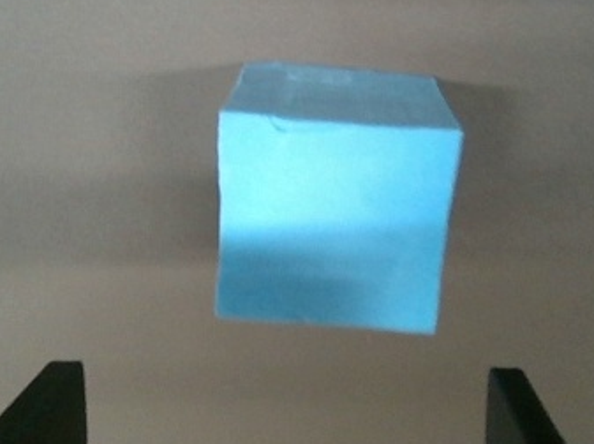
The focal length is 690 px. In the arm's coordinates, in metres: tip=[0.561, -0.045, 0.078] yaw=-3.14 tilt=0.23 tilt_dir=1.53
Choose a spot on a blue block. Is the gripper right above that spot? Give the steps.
Blue block: at (337, 157)
Where the gripper would land: (302, 253)
Offset right in the image ≈ 0.012 m
Offset up in the image ≈ 0.056 m
Image right, in the arm's axes = (cos(yaw), sin(yaw)) = (cos(-3.14), sin(-3.14)) = (-1.000, -0.002)
Image up, in the arm's axes = (-sin(yaw), cos(yaw)) = (0.002, -1.000)
Move = offset right × image right + offset up × image up = 0.012 × (-1.000, -0.002) + 0.056 × (0.002, -1.000) = (-0.012, -0.056) m
New position = tip + move = (0.561, -0.045) + (-0.012, -0.056) = (0.549, -0.101) m
Length of the move = √((-0.012)² + (-0.056)²) = 0.057 m
Lined up (within 0.02 m)? 0.057 ≥ 0.02, so no
